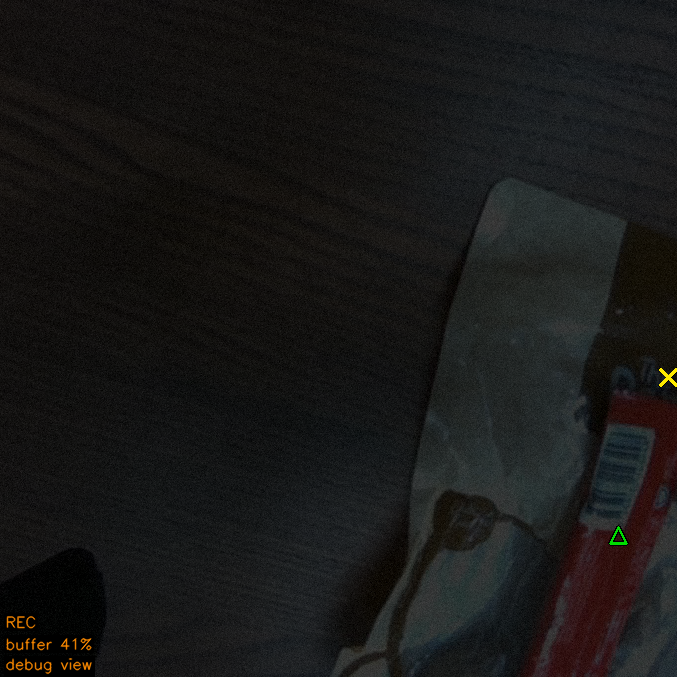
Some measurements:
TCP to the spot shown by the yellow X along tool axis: 4.1 inches
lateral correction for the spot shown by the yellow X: right
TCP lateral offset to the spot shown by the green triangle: right by 2.3 inches
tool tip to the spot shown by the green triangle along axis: 3.3 inches
